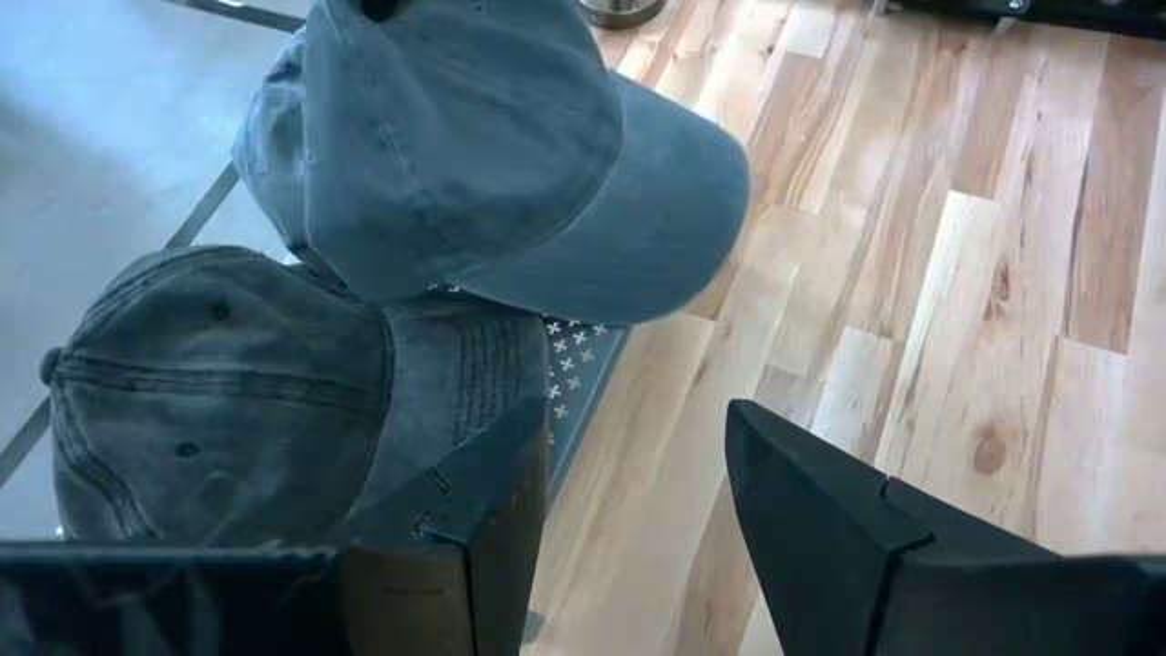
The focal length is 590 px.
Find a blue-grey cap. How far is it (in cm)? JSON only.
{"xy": [460, 161], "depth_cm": 27.5}
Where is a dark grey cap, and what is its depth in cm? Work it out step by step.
Location: (261, 399)
Opposite edges: (51, 395), (543, 395)
Size in the image = 543 − 51 = 492 px
Physical size ≈ 20.2 cm
Depth = focal length × physical size / size in the image = 590 × 20.2 / 492 = 24.2 cm
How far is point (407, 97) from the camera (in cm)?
27.4
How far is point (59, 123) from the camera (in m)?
2.047
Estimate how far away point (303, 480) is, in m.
0.249
